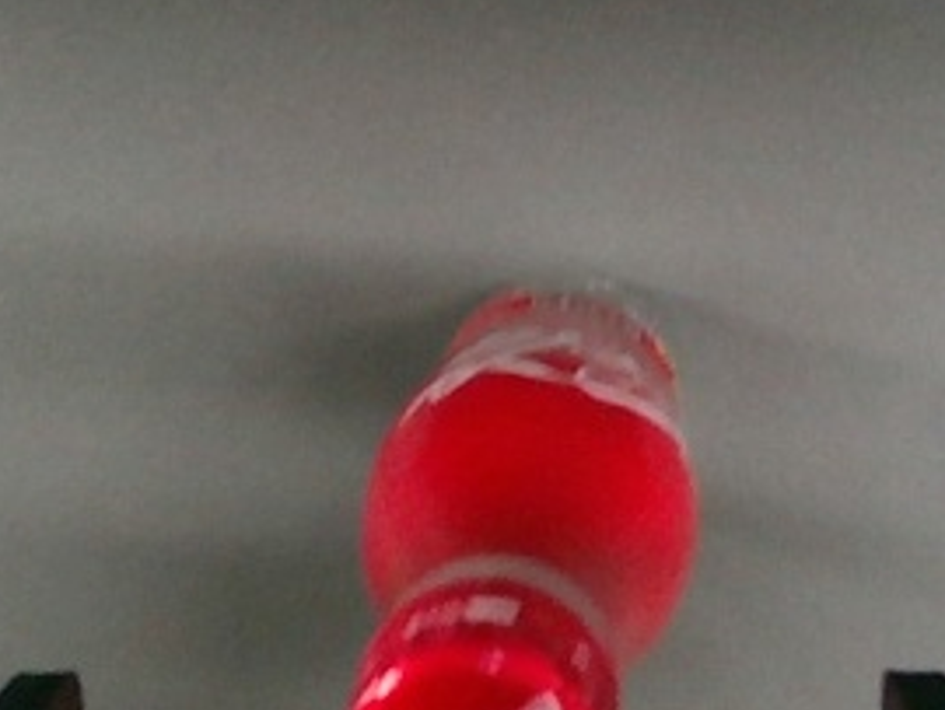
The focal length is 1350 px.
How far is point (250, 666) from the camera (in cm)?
31.6
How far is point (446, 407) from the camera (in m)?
0.198
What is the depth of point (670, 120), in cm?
30.2
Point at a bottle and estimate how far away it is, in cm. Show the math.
Location: (530, 505)
Edge pixels: (366, 573), (677, 601)
Span in the image = √((677 − 366)² + (601 − 573)²) = 312 px
Physical span ≈ 4.4 cm
Depth = focal length × physical span / span in the image = 1350 × 4.4 / 312 = 19.0 cm
